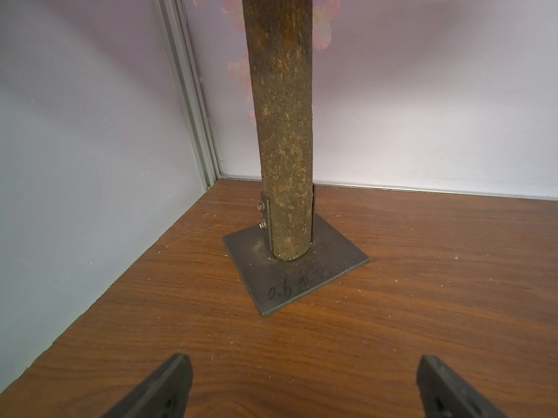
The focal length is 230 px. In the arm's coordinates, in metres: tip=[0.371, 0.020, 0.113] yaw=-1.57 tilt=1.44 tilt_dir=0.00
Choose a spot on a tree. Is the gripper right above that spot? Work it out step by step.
Tree: at (284, 144)
Where the gripper would land: below the image
Offset right in the image ≈ -0.016 m
Offset up in the image ≈ 0.152 m
Image right, in the arm's axes = (cos(yaw), sin(yaw)) = (cos(-1.57), sin(-1.57)) = (0.001, -1.000)
Image up, in the arm's axes = (-sin(yaw), cos(yaw)) = (1.000, 0.001)
Move = offset right × image right + offset up × image up = -0.016 × (0.001, -1.000) + 0.152 × (1.000, 0.001) = (0.152, 0.016) m
New position = tip + move = (0.371, 0.020) + (0.152, 0.016) = (0.523, 0.036) m
Distance to move = √(0.152² + 0.016²) = 0.153 m
Lined up (within 0.02 m)? 0.153 ≥ 0.02, so no
